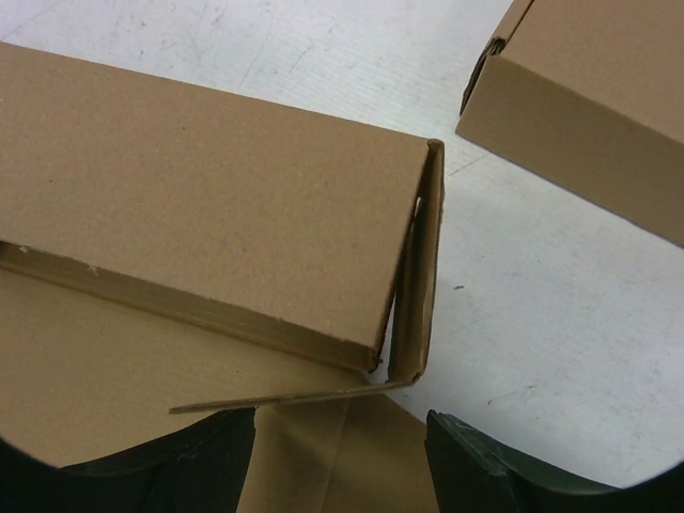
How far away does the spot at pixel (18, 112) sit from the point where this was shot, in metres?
About 0.117 m.

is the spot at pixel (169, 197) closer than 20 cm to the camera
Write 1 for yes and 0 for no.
1

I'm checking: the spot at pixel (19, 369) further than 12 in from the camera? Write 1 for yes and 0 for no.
0

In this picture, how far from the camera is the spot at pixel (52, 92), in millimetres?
Estimated at 119 mm.

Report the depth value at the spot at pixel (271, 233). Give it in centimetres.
Somewhere near 10.3 cm.

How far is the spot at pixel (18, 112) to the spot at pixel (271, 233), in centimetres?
Around 8.3 cm.

